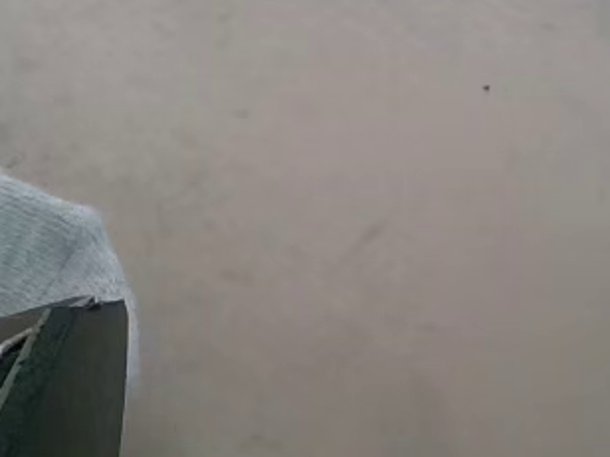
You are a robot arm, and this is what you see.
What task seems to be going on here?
Possibly handling a piece of fabric

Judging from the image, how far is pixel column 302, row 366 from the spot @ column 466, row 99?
9.1 centimetres

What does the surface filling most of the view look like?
A plain, smooth surface with faint smudges

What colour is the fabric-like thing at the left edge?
It is a pale bluish grey.

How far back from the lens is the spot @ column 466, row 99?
19.3 centimetres

